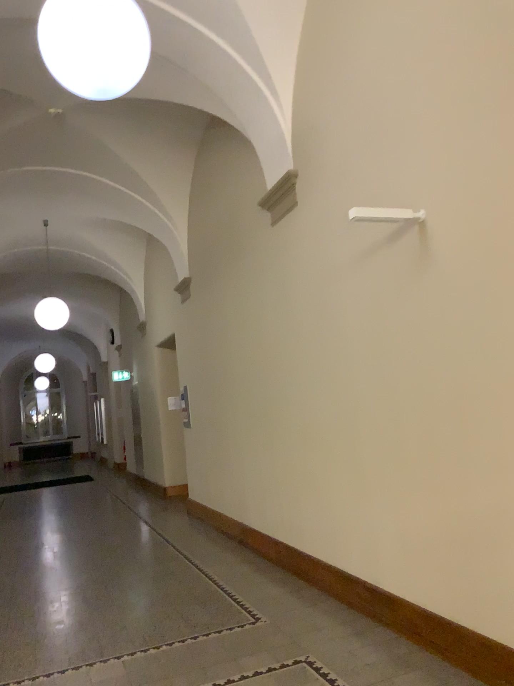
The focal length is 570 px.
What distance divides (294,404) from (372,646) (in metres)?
1.92

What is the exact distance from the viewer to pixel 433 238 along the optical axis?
303 cm

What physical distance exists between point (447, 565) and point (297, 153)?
3.11 metres

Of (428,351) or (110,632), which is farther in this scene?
(110,632)

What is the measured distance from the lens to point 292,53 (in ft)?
14.1

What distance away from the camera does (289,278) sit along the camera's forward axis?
473cm

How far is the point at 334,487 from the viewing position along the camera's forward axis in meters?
4.18

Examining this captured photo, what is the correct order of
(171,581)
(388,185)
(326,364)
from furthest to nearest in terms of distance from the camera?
1. (171,581)
2. (326,364)
3. (388,185)

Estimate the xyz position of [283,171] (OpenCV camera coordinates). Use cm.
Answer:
(23, -135, 470)

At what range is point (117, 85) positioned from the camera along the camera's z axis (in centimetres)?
248

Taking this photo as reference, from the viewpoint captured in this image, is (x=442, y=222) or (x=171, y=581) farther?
(x=171, y=581)

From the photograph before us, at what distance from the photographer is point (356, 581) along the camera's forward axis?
3.94 metres

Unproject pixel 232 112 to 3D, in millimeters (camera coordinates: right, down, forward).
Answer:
(-197, -1915, 4887)

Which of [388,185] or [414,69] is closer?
[414,69]

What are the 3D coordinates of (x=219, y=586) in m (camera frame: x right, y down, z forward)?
(-0.29, 2.03, 4.59)

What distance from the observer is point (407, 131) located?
318 centimetres

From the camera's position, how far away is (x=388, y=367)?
137 inches

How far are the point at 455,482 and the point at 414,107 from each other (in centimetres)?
203

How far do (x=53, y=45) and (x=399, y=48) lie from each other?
6.17 feet

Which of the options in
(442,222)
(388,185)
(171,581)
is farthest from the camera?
(171,581)

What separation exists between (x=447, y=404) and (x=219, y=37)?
3.28 m

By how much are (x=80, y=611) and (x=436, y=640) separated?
106 inches

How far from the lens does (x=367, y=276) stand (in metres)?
3.65
